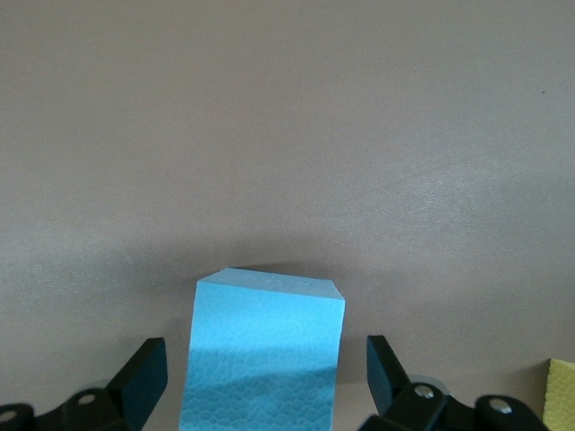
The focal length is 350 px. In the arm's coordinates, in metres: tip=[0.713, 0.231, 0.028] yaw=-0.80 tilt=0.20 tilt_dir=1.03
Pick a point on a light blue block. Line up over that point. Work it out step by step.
Light blue block: at (266, 329)
Spot straight below the gripper: (266, 343)
Offset right in the picture ≈ 0.003 m
Offset up in the picture ≈ 0.013 m
Picture right, in the arm's axes = (cos(yaw), sin(yaw)) = (cos(-0.80), sin(-0.80)) = (0.697, -0.717)
Picture up, in the arm's axes = (-sin(yaw), cos(yaw)) = (0.717, 0.697)
Move = offset right * picture right + offset up * picture up = 0.003 * (0.697, -0.717) + 0.013 * (0.717, 0.697) = (0.011, 0.007) m
New position = tip + move = (0.713, 0.231) + (0.011, 0.007) = (0.724, 0.238) m
Length of the move = sqrt(0.011^2 + 0.007^2) = 0.013 m
Lined up before moving (within 0.02 m)? 0.013 < 0.02, so yes
